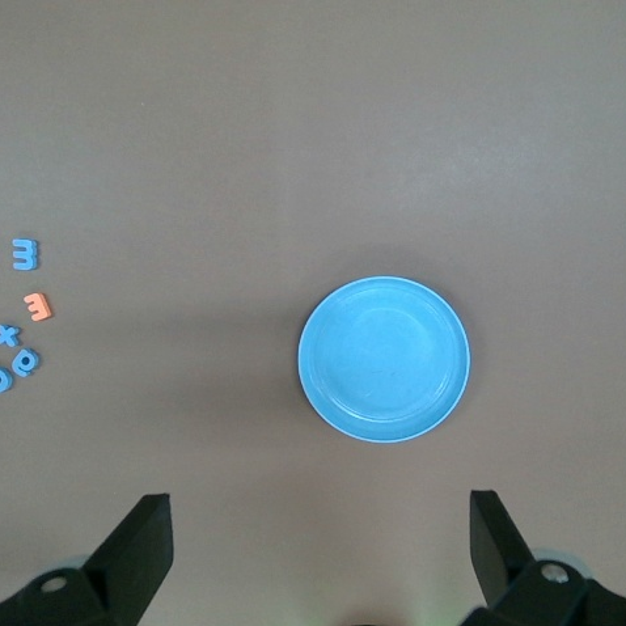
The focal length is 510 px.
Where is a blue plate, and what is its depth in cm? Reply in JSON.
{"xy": [384, 352], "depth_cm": 60.1}
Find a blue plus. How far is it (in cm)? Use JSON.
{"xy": [8, 333], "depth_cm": 61.8}
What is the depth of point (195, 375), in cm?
62.2
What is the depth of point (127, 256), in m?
0.60
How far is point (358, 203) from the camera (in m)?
0.58
